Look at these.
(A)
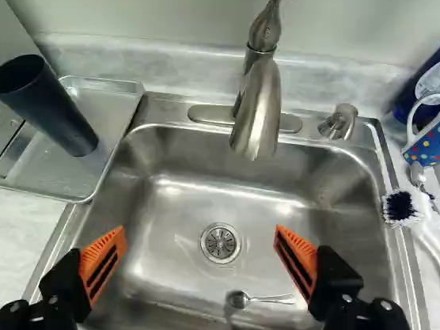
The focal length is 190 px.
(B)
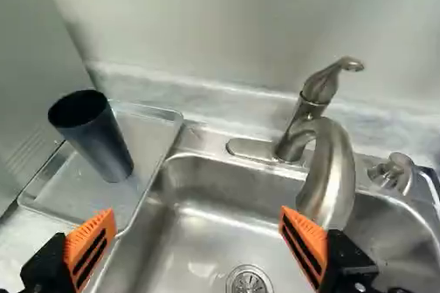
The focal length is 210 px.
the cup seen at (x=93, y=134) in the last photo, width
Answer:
Edge to edge, the cup seen at (x=93, y=134) in the last photo spans 3.2 inches.
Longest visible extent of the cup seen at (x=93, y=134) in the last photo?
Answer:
The object referred to as the cup seen at (x=93, y=134) in the last photo is roughly 6.9 inches long.
